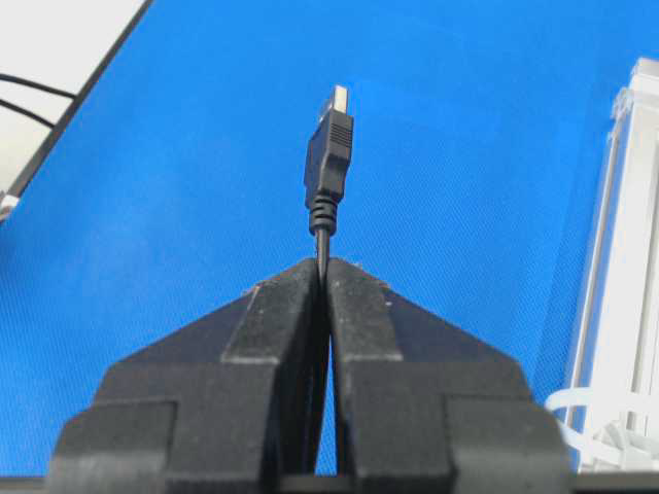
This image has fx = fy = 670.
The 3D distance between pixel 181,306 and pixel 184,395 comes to 17.2 centimeters.
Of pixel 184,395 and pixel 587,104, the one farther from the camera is pixel 587,104.
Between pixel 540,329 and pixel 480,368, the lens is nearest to pixel 480,368.
